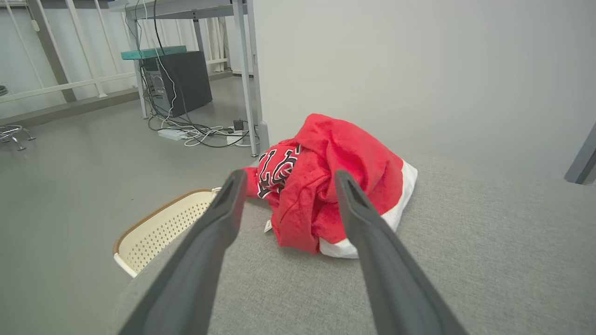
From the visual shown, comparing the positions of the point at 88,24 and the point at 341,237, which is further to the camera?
the point at 88,24

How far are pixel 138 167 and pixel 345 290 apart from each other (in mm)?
1315

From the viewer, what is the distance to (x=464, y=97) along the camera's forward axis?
603 mm

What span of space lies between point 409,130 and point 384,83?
0.165 meters

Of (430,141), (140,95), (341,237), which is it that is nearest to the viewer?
(341,237)

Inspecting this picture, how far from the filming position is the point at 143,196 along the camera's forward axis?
3.220ft

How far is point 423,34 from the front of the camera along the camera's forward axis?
1.935 feet

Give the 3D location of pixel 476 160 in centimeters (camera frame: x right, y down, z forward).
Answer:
(52.0, -0.2, 65.0)

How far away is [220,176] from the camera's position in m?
1.070

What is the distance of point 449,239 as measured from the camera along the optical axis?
0.809 feet

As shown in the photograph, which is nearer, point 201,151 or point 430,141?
point 430,141

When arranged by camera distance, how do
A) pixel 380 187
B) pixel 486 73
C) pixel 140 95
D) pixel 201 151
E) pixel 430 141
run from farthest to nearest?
1. pixel 140 95
2. pixel 201 151
3. pixel 430 141
4. pixel 486 73
5. pixel 380 187

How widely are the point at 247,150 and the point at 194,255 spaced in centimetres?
122.1

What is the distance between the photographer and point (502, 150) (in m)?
0.609

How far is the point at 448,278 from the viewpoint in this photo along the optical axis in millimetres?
211

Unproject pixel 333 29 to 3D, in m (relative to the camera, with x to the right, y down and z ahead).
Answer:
(0.110, -0.407, 0.698)

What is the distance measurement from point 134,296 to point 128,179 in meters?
1.093

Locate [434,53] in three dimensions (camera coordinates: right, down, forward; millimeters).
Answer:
(363, -286, 596)

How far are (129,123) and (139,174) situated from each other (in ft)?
3.064

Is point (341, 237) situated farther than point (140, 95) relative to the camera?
No

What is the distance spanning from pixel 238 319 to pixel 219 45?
11.844ft

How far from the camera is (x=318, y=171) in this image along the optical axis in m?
0.209

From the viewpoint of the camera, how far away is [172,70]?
5.521ft
